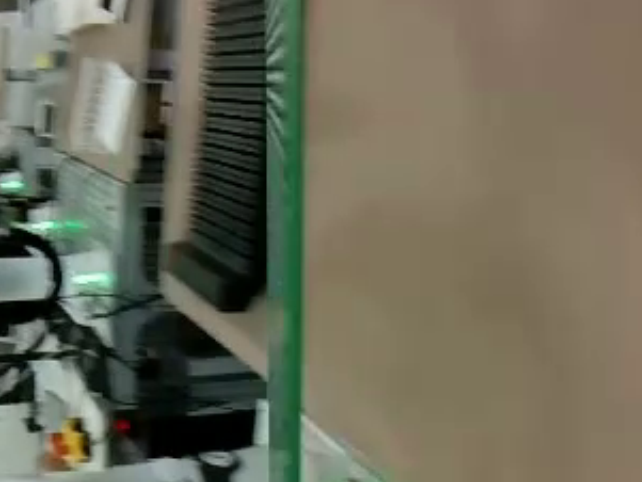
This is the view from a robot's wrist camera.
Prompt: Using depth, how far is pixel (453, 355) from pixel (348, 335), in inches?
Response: Best guess: 5.0 in.

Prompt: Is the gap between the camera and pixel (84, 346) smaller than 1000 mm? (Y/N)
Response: N

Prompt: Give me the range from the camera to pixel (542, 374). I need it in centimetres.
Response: Somewhere near 40.6 cm.

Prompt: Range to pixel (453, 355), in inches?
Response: Estimated at 18.8 in.

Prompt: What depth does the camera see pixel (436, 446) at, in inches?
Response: Close to 19.2 in.

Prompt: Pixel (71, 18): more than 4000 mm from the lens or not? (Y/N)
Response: N

